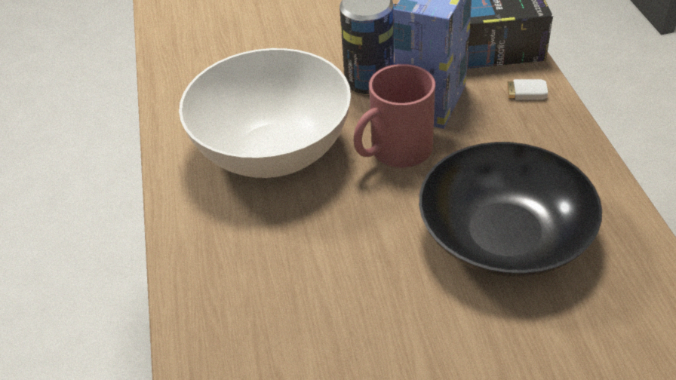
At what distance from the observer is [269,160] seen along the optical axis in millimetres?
853

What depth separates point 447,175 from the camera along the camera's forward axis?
87.8 cm

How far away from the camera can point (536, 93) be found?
998mm

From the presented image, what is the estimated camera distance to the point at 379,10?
0.951m

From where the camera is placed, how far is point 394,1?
3.890 feet

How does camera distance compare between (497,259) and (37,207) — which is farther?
(37,207)

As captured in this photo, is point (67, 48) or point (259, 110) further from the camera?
point (67, 48)

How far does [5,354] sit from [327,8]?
941 millimetres

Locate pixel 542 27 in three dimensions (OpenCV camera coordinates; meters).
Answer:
(0.265, -0.210, 1.022)

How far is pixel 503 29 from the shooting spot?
3.340ft

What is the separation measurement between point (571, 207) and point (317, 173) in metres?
0.291

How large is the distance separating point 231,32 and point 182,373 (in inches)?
22.36

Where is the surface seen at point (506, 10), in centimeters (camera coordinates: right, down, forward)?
(21.9, -23.3, 102.4)

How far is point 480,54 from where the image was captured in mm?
1044

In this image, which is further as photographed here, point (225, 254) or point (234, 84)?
point (234, 84)

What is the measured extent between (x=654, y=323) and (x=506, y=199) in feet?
0.674

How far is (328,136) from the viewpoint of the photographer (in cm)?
87.2
